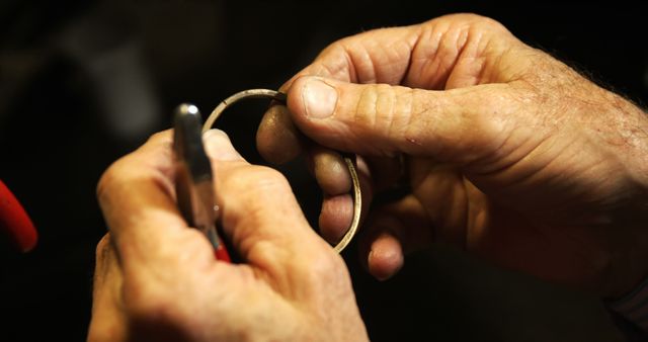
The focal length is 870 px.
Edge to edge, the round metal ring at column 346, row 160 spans 6.0 cm.
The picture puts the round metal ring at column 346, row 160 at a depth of 31.8 cm.
